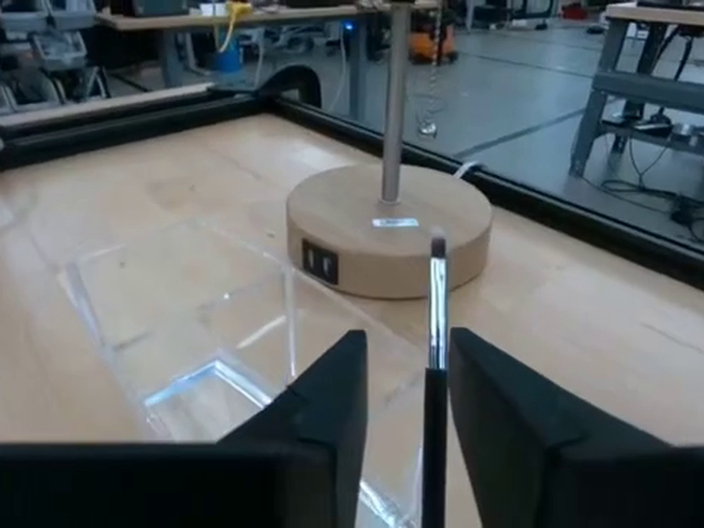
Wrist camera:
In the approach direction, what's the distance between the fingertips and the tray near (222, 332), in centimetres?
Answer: 13.6
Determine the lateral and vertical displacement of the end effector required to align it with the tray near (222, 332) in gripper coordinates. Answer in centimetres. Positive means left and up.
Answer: [8.6, -7.0]
